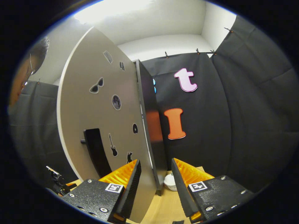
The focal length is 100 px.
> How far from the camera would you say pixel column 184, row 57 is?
82.4 cm
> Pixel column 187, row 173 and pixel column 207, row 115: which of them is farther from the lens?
pixel column 207, row 115
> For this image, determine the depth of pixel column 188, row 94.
77.2 cm
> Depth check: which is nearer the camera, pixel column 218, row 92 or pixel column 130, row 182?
pixel column 130, row 182
